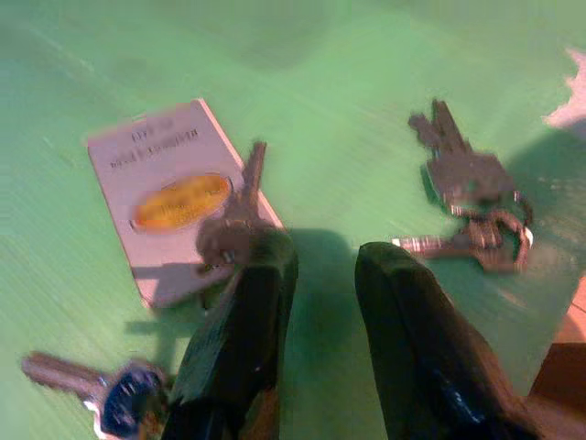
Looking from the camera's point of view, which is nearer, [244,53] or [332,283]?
[332,283]

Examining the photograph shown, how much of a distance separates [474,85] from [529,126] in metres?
0.028

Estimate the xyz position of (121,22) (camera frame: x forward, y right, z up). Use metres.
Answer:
(0.187, -0.092, 0.103)

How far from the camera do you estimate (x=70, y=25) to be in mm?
188

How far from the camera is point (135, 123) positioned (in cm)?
15.2

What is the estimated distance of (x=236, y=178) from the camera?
0.135 m

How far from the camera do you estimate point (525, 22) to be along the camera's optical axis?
0.563ft

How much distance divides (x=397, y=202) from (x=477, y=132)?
0.149 feet

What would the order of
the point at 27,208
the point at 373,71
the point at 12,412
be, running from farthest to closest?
the point at 373,71
the point at 27,208
the point at 12,412

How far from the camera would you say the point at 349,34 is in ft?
0.568

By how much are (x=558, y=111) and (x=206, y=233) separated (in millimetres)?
143

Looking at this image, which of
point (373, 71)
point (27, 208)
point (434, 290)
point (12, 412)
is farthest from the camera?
point (373, 71)

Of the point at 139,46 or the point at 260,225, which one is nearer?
the point at 260,225

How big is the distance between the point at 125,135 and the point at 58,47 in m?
0.078

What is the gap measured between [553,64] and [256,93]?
12.8 centimetres

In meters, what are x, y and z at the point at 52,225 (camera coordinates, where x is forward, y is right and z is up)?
(0.130, -0.088, -0.001)

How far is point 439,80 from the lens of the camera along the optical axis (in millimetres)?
156

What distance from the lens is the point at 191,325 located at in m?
0.113

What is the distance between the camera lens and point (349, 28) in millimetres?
175

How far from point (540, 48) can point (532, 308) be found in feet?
0.399

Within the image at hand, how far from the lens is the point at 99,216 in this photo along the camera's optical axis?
0.130 metres

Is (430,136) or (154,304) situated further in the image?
(430,136)

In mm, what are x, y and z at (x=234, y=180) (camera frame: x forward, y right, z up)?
(135, -23, 16)
